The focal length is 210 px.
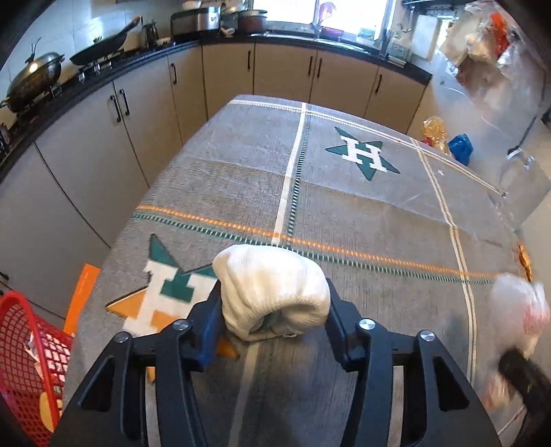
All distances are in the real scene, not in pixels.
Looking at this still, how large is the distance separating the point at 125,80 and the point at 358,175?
935mm

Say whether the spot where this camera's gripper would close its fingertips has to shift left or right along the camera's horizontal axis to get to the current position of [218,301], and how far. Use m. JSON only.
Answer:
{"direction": "left", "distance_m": 0.026}

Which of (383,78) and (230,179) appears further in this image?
(383,78)

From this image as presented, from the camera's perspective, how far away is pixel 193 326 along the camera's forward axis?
0.08 m

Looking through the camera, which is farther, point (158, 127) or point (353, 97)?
point (353, 97)

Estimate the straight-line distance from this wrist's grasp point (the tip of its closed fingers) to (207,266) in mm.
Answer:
48

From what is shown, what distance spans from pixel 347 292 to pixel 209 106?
5.139ft

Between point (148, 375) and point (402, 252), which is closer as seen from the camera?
point (148, 375)

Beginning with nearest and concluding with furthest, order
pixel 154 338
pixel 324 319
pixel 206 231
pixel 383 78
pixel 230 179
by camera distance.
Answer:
pixel 154 338
pixel 324 319
pixel 206 231
pixel 230 179
pixel 383 78

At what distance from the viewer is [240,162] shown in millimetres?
208

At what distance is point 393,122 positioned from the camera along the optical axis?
1093mm

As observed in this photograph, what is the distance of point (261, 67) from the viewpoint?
101.0cm

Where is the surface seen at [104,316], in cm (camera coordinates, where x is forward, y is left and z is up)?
(10.5, 12.3, -6.4)

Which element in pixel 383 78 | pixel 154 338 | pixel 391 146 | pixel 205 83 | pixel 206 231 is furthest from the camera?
pixel 205 83

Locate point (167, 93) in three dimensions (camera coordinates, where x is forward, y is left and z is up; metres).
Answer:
(0.836, 0.561, 0.712)

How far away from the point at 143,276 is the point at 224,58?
140.9cm

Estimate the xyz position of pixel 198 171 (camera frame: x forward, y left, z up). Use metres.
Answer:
(0.196, 0.076, 0.057)

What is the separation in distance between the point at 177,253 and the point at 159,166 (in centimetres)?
109.5

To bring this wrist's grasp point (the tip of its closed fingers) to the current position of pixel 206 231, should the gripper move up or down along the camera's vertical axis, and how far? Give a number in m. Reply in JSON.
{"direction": "up", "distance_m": 0.032}

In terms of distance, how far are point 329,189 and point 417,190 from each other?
13.0 cm

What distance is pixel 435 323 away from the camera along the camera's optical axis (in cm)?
12.5

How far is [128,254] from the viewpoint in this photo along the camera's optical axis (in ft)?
0.45

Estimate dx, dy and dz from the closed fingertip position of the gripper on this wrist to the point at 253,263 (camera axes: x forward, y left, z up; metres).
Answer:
(-0.037, 0.009, 0.019)

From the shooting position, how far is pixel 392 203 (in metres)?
0.20

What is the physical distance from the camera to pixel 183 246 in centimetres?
14.8

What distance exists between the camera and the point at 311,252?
157 millimetres
